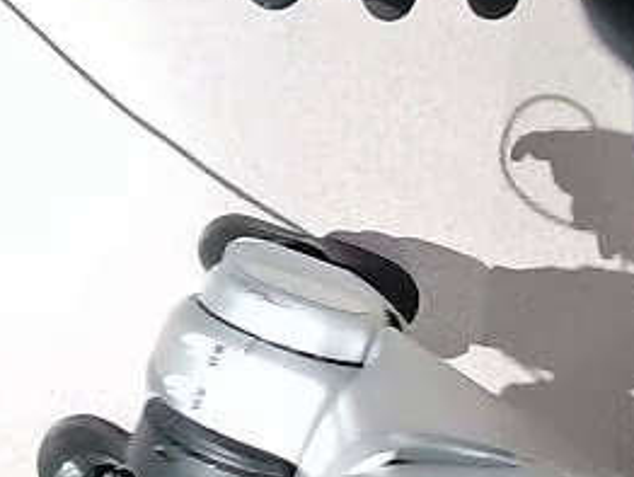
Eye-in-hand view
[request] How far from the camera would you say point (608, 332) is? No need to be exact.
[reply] Looks like 73 cm.
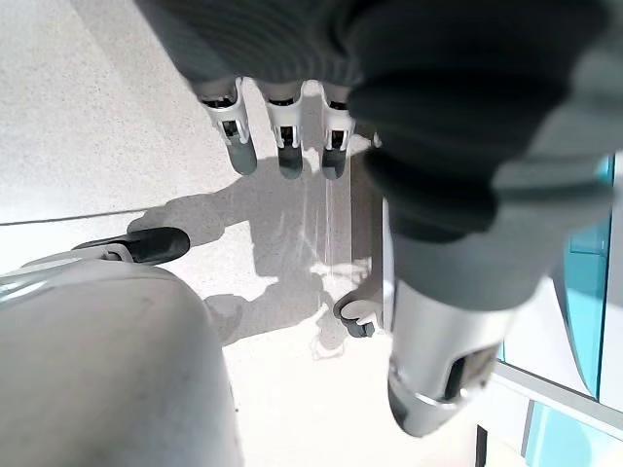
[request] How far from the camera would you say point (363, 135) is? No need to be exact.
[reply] Looks like 83 cm.
